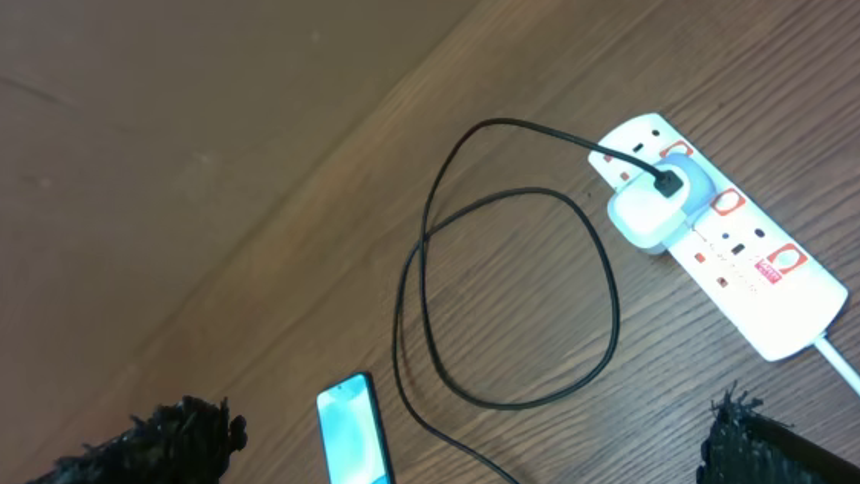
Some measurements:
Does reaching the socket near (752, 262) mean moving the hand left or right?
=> right
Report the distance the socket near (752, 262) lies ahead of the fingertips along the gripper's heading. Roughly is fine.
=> 23 cm
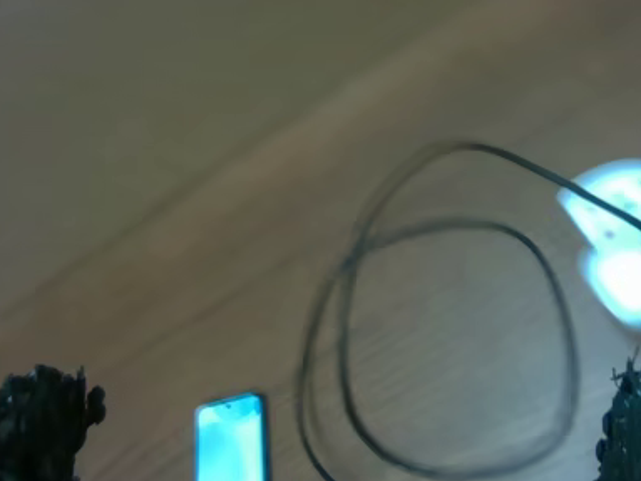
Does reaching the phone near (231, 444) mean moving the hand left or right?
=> left
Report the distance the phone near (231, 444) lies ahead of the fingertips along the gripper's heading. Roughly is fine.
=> 27 cm
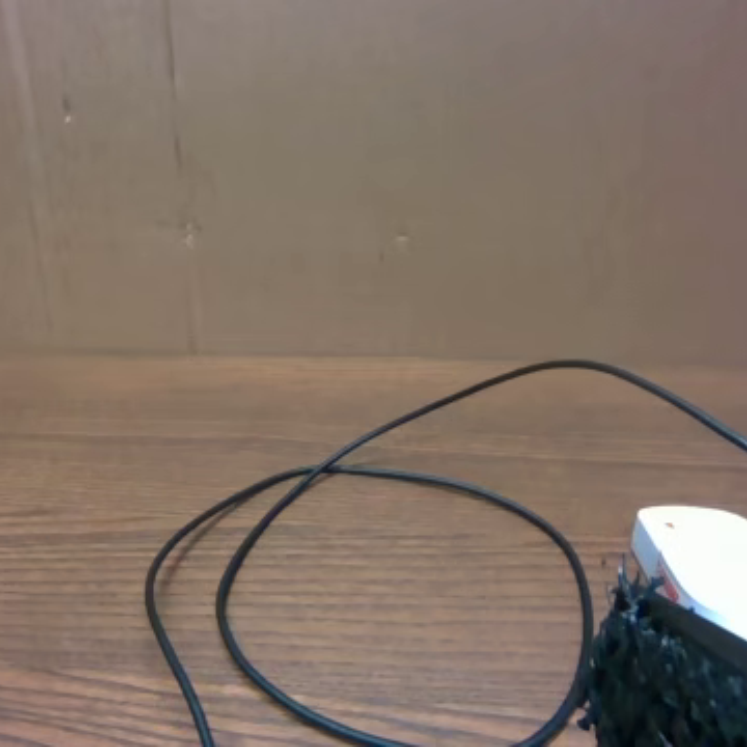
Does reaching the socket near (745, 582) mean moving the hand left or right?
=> right
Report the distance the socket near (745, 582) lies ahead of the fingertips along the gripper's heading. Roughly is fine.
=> 15 cm
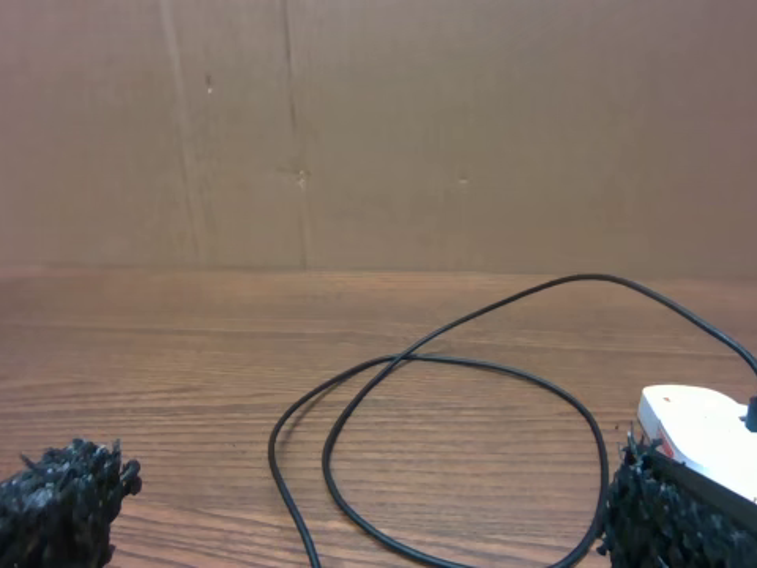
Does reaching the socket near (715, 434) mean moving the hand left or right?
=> right
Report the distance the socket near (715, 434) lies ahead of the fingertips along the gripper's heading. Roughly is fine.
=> 16 cm
